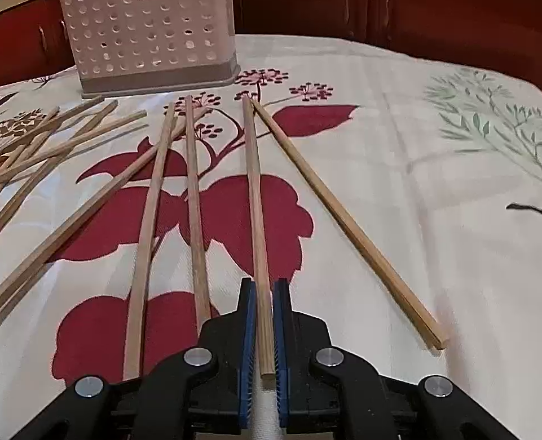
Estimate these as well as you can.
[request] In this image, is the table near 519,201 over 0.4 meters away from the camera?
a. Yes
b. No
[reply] b
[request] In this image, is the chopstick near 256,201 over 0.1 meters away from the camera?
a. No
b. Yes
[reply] b
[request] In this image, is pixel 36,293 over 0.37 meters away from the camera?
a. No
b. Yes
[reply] a
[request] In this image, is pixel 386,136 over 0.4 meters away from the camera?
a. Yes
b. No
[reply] b
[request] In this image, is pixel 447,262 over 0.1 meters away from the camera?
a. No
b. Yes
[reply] b
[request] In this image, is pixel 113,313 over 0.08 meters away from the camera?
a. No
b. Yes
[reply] b
